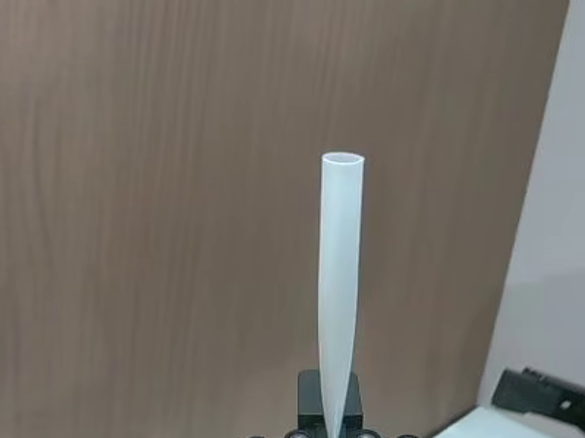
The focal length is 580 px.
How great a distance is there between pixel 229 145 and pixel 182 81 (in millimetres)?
54

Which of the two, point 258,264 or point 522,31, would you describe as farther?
point 522,31

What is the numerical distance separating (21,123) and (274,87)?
169mm

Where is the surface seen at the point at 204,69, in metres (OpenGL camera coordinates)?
(-0.051, 0.086, -0.342)

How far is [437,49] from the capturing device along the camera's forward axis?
0.527 m

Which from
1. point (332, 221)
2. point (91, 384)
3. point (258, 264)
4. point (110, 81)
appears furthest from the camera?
point (258, 264)

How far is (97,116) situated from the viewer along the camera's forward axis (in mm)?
298

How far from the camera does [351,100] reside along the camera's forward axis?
452 mm

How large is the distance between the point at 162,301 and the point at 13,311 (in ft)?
0.298

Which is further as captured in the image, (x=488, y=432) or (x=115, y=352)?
(x=488, y=432)

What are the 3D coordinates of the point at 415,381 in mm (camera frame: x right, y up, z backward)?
(146, -192, -667)

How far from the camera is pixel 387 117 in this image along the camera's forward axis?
493 mm

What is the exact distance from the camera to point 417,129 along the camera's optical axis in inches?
21.02

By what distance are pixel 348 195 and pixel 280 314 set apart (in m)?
0.326

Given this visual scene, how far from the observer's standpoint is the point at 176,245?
1.170 ft

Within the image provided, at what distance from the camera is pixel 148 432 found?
37.4cm

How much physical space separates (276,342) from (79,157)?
0.737 ft

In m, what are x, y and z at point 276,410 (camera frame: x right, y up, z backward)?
(-0.014, -0.162, -0.476)

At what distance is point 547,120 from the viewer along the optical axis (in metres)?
0.753

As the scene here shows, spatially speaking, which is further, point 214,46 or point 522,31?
point 522,31

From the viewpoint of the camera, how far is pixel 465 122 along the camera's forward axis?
599mm

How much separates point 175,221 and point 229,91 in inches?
3.40

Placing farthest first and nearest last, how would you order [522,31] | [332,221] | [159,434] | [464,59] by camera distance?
[522,31] > [464,59] > [159,434] > [332,221]
